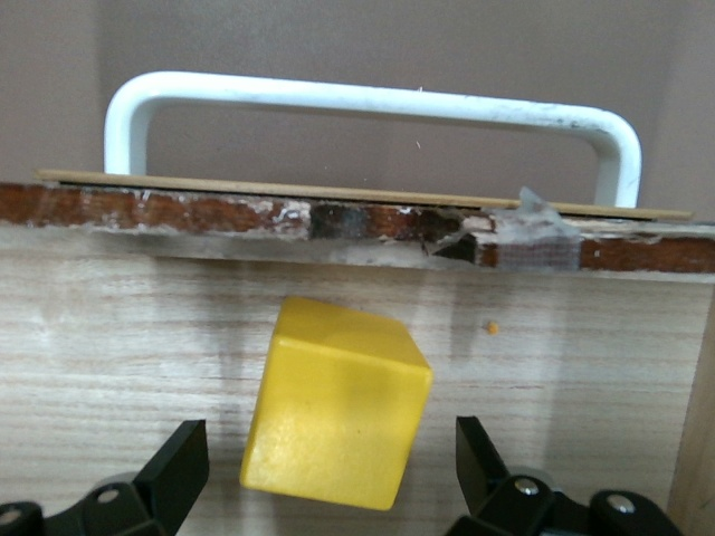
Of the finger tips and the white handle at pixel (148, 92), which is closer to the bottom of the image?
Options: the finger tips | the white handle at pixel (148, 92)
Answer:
the finger tips
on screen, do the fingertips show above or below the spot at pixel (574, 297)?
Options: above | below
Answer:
below
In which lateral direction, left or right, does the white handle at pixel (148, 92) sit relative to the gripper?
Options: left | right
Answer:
left
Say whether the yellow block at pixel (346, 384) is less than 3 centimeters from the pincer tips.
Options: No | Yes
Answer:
No
